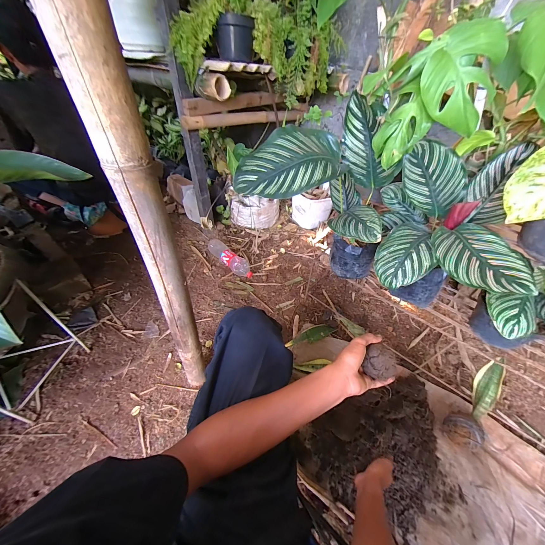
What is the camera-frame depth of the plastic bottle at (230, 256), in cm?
127.0
